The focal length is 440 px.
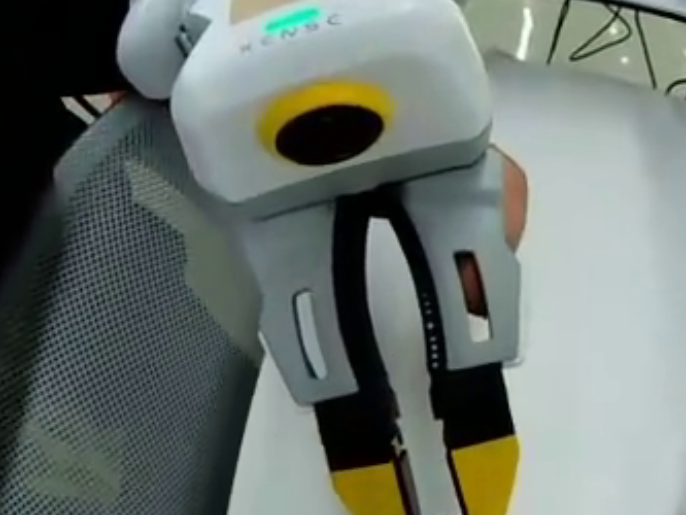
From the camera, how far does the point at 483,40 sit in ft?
5.92

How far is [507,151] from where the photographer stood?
35.5 centimetres

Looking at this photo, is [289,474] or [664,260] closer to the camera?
[289,474]

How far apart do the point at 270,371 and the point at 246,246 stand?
0.17 metres

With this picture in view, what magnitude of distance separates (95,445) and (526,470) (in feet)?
0.84

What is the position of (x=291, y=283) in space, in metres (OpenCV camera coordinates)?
(-0.016, 0.007, 0.132)

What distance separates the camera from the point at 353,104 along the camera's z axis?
7.9 centimetres

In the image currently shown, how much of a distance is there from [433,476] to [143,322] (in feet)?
0.65

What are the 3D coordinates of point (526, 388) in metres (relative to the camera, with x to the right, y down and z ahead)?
(0.112, 0.080, 0.244)

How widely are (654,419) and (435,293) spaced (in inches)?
8.28

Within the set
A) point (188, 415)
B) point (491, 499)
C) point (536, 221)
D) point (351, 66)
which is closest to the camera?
point (351, 66)

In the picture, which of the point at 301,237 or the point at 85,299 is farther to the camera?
the point at 85,299

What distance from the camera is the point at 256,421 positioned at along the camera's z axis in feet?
0.88

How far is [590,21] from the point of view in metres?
1.86

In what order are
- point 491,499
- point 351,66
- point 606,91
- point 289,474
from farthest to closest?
1. point 606,91
2. point 289,474
3. point 491,499
4. point 351,66

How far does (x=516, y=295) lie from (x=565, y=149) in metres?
0.29

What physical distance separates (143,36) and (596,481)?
11.55 inches

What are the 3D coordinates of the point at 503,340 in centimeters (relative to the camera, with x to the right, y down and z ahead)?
(4.5, 2.3, 11.6)

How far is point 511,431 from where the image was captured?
11.1 centimetres

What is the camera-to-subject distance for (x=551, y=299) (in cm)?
27.3

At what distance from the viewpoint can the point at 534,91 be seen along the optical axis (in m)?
0.40

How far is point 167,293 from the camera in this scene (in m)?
0.26

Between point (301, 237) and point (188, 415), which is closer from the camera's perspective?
point (301, 237)
